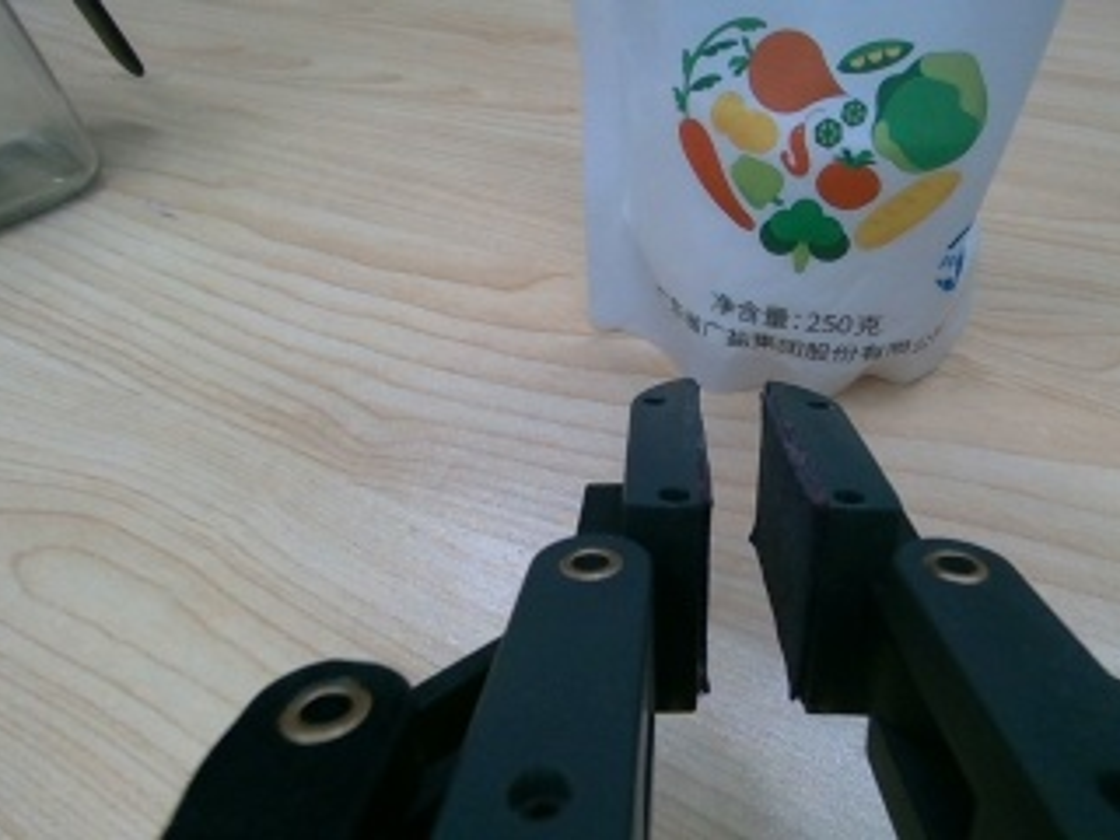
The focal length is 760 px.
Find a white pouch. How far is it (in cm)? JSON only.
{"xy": [799, 124], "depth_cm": 13.1}
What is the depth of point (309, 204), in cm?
25.0
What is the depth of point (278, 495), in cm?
16.5
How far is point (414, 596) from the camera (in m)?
0.147
